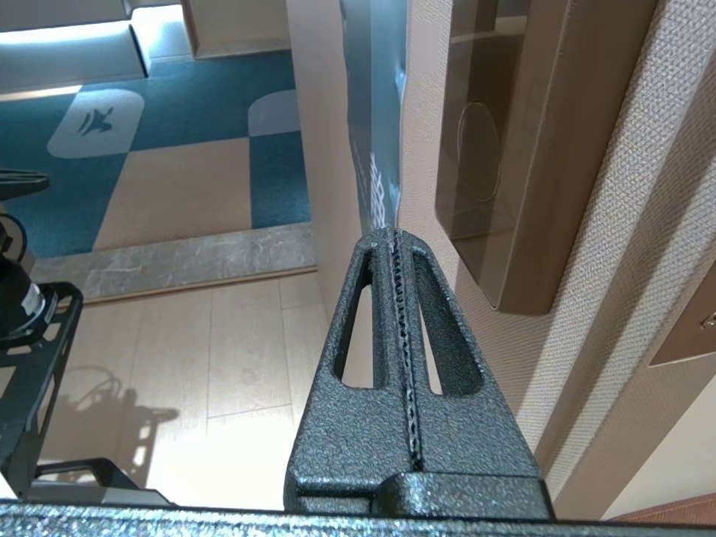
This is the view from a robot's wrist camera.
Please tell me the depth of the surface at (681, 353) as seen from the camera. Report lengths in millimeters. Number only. 159
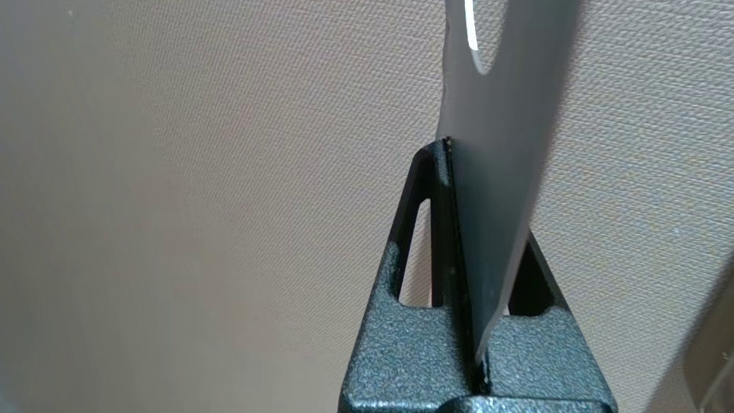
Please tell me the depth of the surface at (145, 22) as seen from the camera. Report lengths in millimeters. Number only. 203
